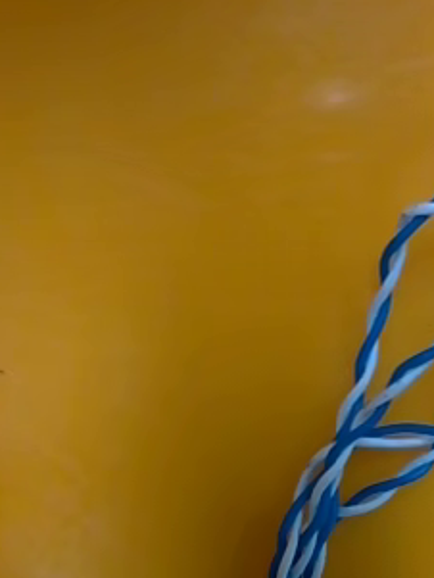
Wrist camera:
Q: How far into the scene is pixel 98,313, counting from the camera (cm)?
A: 9 cm.
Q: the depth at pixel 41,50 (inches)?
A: 3 in.
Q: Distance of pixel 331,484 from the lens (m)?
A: 0.09 m.
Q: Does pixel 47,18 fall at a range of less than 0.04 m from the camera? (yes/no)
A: No.
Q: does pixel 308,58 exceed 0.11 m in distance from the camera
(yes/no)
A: No.
